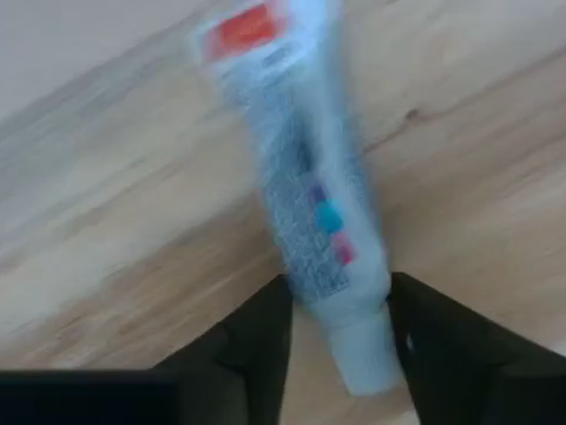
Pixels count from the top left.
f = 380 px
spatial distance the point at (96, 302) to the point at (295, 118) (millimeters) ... 81
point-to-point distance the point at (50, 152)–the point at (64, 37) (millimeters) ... 32
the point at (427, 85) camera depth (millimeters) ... 101
